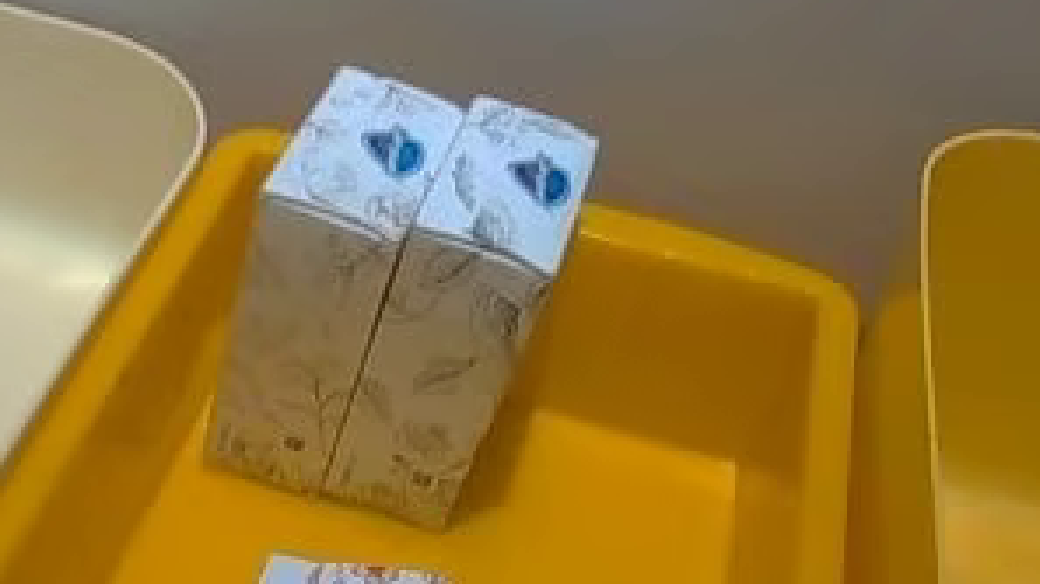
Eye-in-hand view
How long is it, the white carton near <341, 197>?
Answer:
~0.112 metres
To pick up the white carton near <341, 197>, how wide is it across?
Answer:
~0.033 metres
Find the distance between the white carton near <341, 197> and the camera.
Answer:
~0.319 metres
